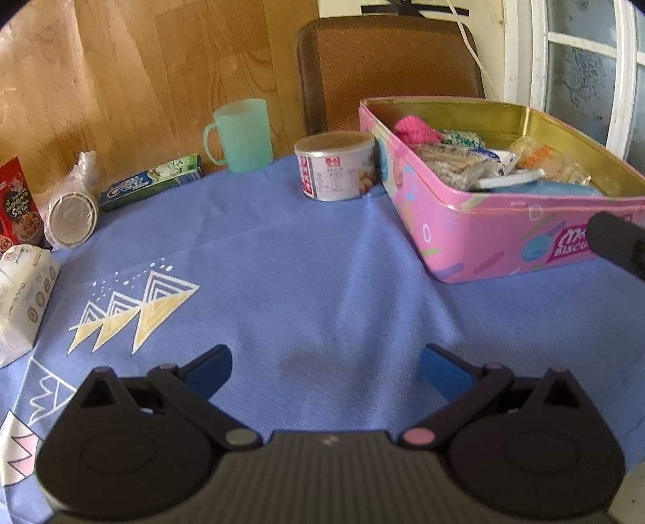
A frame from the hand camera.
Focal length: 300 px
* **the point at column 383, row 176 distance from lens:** 30.8 cm
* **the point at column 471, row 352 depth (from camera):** 16.2 cm
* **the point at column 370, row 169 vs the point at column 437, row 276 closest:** the point at column 437, row 276
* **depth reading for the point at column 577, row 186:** 22.6 cm
